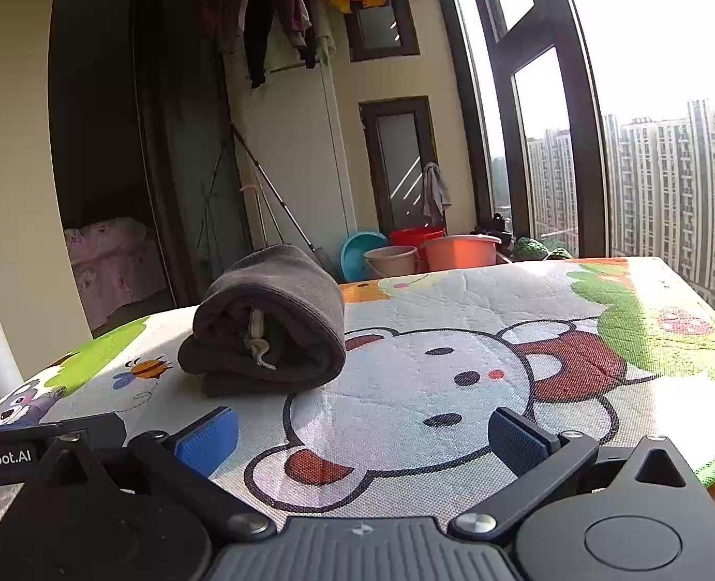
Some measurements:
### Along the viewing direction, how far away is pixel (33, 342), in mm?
Approximately 672 millimeters

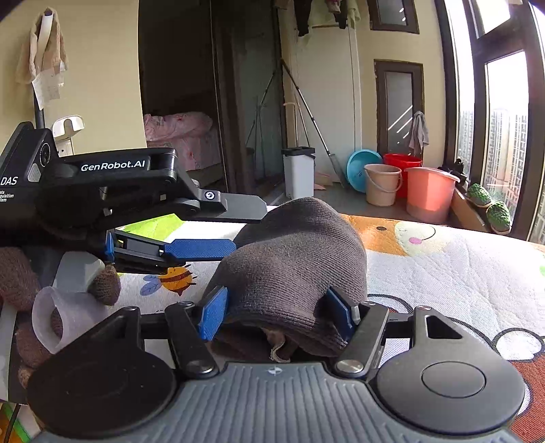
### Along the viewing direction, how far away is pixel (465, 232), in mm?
Approximately 289 millimeters

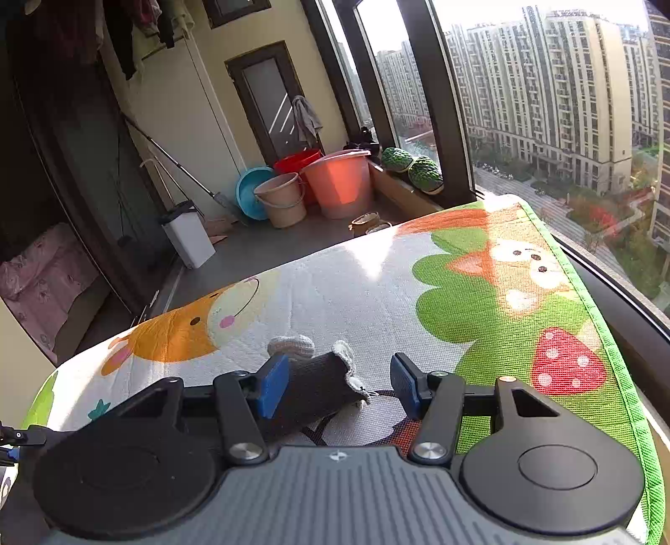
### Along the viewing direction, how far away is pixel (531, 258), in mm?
Approximately 253 millimeters

